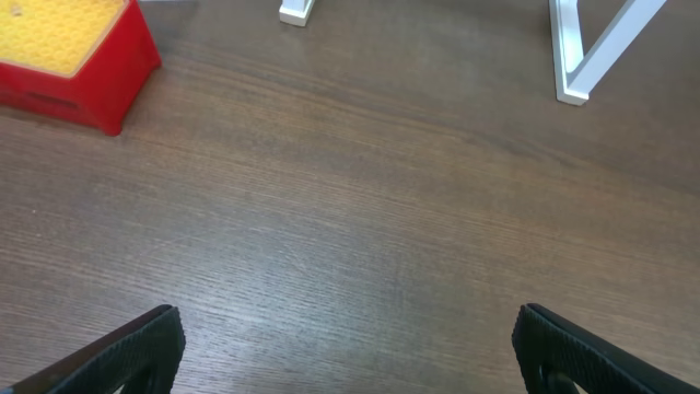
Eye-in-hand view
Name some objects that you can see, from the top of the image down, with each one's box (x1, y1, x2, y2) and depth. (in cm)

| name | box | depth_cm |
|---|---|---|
| white metal stand | [550, 0, 666, 105] | 33.8 |
| red box | [0, 0, 161, 136] | 24.2 |

